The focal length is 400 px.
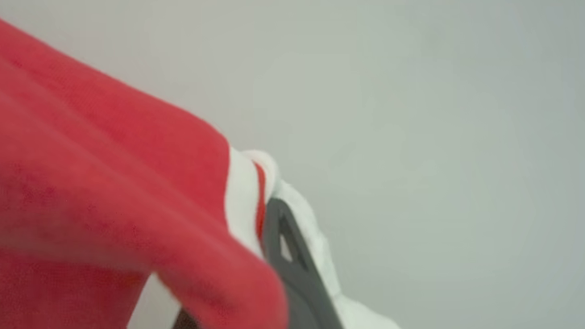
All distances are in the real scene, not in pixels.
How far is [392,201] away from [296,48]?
123mm

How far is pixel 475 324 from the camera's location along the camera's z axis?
31.8cm

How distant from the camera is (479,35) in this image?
0.255m

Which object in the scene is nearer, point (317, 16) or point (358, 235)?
point (317, 16)

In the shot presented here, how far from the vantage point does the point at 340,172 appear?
0.274 m

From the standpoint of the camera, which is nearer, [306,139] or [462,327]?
[306,139]

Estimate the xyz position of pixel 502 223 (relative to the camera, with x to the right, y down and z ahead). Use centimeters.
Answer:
(14.8, 4.2, 29.0)

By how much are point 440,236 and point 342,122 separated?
11.2cm

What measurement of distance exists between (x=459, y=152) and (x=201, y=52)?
18.1 cm

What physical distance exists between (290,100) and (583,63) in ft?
0.602

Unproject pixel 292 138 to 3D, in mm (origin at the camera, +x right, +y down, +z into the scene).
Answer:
(-1, -17, 266)

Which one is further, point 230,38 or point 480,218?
point 480,218

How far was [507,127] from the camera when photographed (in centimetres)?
27.0

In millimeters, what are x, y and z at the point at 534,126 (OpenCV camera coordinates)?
(156, -25, 270)

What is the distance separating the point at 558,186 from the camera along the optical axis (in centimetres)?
28.4

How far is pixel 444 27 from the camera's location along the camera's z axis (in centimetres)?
25.3

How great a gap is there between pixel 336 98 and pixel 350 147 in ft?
0.111

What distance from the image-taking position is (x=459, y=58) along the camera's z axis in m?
0.257

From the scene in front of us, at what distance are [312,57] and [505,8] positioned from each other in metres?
0.123

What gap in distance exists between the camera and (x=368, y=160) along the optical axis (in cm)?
27.3

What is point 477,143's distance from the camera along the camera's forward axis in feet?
0.893
